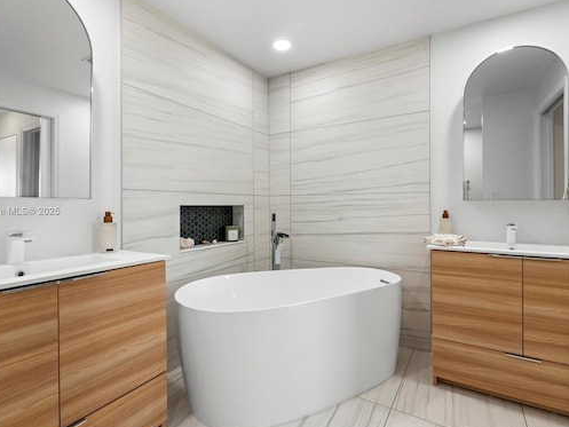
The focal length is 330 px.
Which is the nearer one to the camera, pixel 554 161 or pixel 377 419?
pixel 377 419

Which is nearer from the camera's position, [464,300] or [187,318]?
[187,318]

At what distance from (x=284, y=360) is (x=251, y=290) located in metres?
0.85

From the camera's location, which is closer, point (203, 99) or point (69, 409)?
point (69, 409)

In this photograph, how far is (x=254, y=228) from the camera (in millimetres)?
3030

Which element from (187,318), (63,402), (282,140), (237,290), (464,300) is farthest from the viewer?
(282,140)

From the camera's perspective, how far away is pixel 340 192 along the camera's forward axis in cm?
289

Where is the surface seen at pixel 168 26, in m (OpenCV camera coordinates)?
(-0.78, -1.26, 2.22)

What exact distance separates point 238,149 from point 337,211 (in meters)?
1.01

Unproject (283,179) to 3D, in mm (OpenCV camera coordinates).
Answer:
(-13, -331, 3184)

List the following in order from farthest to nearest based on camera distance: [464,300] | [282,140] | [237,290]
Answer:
[282,140]
[237,290]
[464,300]

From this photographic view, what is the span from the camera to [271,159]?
3.24m

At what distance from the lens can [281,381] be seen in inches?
66.4

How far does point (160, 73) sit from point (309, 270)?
178 centimetres

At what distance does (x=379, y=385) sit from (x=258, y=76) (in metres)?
2.72

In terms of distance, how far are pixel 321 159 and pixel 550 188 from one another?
164 centimetres

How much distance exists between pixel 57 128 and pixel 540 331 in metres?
2.70

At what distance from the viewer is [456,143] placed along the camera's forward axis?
245 cm

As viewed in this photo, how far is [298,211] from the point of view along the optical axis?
311 cm

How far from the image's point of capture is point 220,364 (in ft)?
5.32

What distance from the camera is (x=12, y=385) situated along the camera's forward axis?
105cm

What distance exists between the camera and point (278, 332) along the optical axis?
1.67m

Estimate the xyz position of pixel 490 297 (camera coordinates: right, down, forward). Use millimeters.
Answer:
(1168, 474, 1899)
